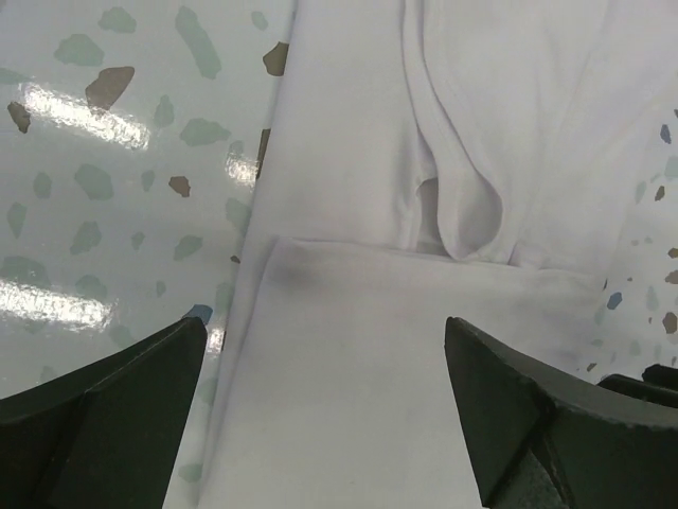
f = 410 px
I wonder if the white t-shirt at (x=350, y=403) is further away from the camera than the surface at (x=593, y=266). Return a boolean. False
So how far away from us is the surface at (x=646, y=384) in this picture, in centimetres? Roughly 18.1cm.
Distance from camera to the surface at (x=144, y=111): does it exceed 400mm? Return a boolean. False
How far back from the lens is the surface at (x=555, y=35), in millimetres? Roughly 253mm.
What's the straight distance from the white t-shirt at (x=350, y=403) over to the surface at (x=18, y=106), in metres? Roughly 0.217m.
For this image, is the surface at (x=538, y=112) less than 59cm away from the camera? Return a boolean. True
